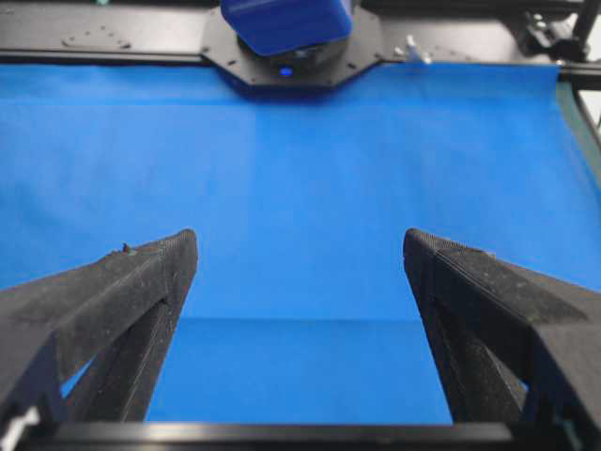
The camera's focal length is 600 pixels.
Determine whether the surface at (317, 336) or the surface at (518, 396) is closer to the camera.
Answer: the surface at (518, 396)
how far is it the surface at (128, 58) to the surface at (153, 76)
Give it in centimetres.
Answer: 3.7cm
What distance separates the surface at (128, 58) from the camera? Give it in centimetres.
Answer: 64.8cm
